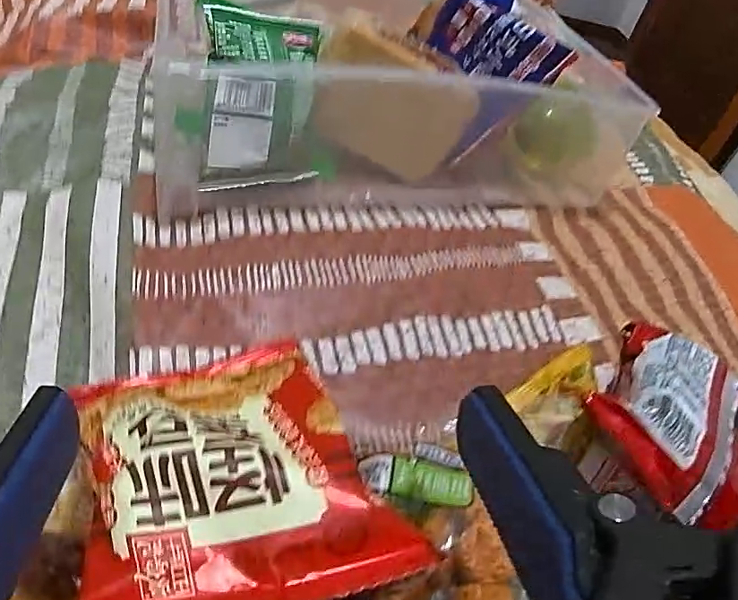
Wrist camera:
Q1. Give me the direct distance from the blue pack at 502,36 to the spot at pixel 429,53. Give it in centimeters. No need to be exact. Format: JSON
A1. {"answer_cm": 4}

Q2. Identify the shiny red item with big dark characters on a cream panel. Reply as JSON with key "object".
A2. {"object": "snack packet"}

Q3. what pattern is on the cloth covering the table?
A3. multicolored stripes

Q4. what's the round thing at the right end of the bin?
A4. a green ball or fruit

Q5. Camera-to-spot at pixel 682,5 range (centimeters)? No need to be exact. Format: JSON
A5. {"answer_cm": 178}

